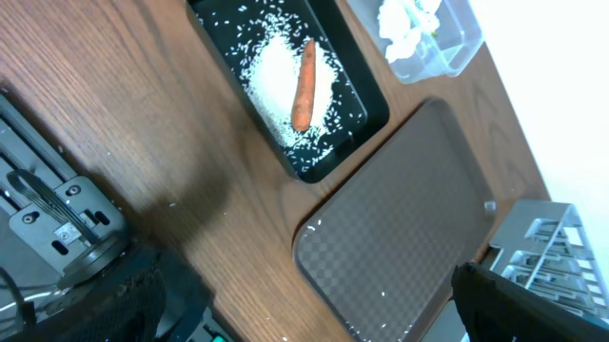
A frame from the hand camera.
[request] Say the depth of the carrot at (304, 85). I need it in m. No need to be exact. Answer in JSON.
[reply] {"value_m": 0.40}
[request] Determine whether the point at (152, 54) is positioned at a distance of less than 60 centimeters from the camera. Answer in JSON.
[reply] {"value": true}
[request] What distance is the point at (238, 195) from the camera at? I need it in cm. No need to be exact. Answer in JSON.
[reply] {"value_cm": 38}
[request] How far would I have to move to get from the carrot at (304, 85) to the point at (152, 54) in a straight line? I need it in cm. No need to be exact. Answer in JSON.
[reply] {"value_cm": 18}
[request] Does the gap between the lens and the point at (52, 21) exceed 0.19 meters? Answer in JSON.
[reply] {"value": true}
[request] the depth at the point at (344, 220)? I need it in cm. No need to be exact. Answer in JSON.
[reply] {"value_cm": 46}
